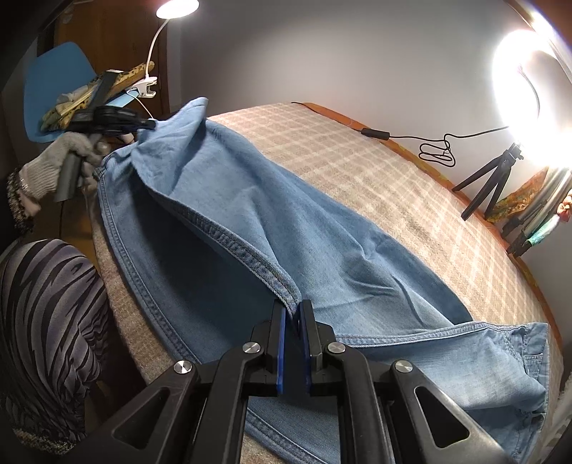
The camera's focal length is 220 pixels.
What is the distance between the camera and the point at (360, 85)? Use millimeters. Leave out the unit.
440
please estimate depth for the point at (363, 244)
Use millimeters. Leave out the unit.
216
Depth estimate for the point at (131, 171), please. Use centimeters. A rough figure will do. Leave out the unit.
26
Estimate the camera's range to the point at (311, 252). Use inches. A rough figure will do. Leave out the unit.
7
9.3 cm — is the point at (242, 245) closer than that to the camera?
no
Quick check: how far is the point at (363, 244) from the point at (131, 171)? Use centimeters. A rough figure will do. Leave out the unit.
33
